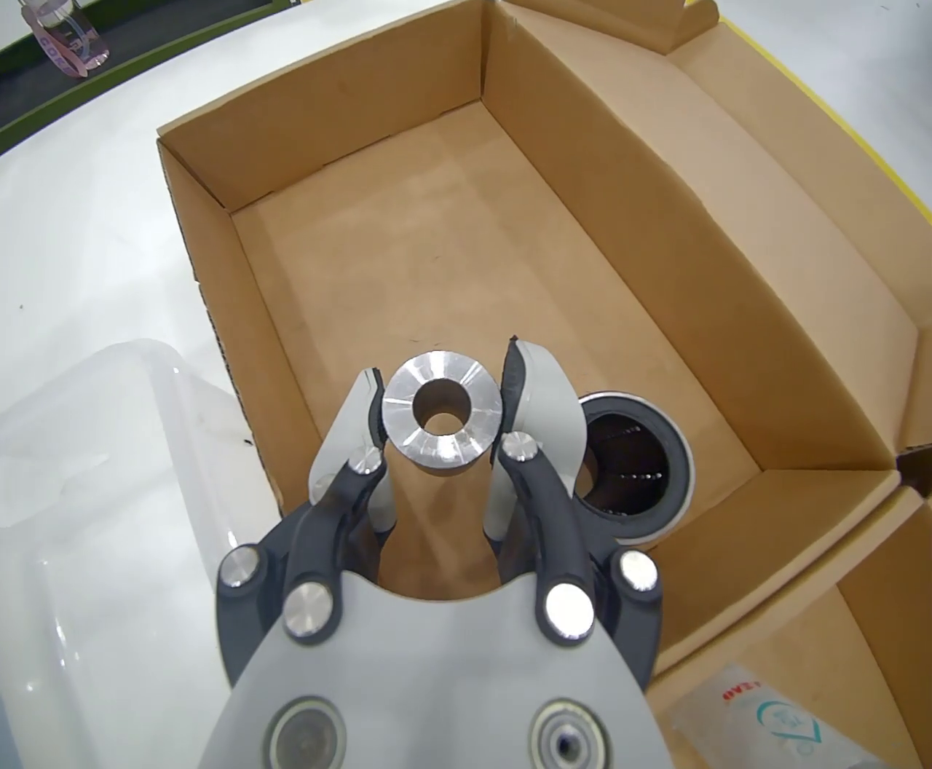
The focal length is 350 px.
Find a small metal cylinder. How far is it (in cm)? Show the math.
Location: (405, 412)
Endpoints: (400, 368), (484, 452)
Size in the image = √((484 - 400)² + (452 - 368)²) = 119 px
Actual size ≈ 3.7 cm
Depth = focal length × actual size / size in the image = 350 × 3.7 / 119 = 10.9 cm
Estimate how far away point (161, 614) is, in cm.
17.2
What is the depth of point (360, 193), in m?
0.233
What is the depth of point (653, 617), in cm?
6.1
